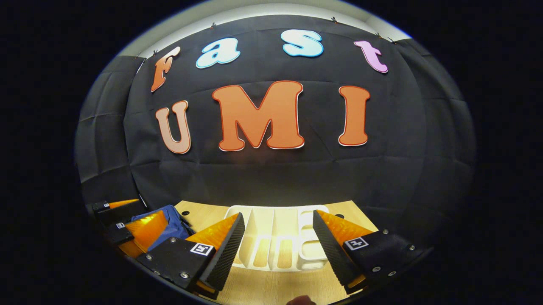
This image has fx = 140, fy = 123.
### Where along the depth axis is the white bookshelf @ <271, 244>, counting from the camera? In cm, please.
42.8 centimeters.

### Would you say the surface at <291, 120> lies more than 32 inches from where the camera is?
No.

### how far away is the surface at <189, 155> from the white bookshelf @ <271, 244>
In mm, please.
587 millimeters.

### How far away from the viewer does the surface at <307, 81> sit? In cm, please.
44.3 centimeters.

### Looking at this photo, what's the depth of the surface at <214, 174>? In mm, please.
610 millimeters.

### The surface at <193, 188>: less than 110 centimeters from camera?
Yes.

